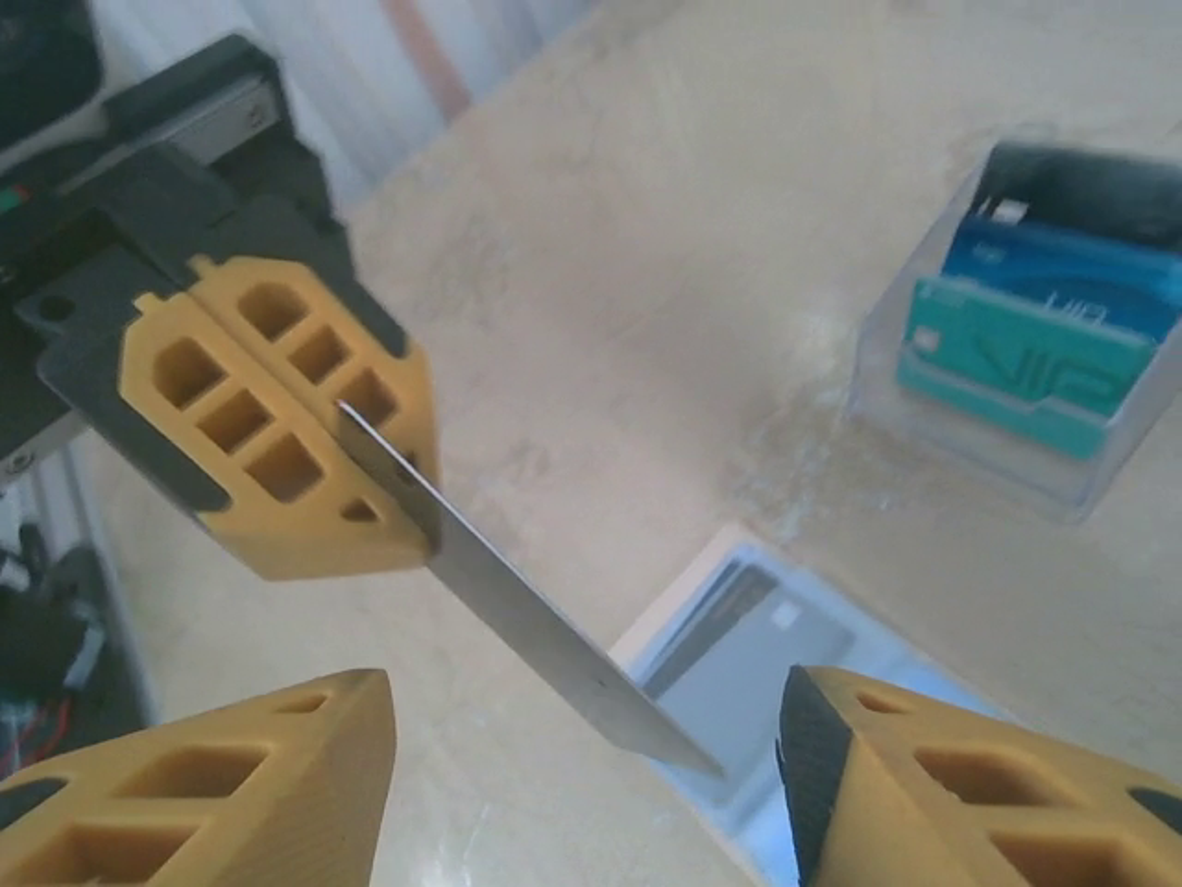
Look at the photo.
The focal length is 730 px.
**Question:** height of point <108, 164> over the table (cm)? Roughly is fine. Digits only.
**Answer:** 26

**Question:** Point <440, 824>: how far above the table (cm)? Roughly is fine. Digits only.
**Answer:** 0

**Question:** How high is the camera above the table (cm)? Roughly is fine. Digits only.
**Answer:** 30

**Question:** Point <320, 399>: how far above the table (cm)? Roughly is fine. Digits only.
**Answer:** 22

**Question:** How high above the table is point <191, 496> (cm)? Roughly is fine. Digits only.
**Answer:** 23

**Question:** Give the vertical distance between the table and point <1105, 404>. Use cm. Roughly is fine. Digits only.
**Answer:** 3

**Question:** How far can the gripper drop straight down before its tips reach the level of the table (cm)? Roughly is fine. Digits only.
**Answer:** 21

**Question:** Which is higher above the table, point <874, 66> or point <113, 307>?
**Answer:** point <113, 307>

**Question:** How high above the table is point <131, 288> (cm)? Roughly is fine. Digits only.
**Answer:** 25

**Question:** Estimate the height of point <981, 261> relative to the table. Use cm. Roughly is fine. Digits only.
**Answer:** 5

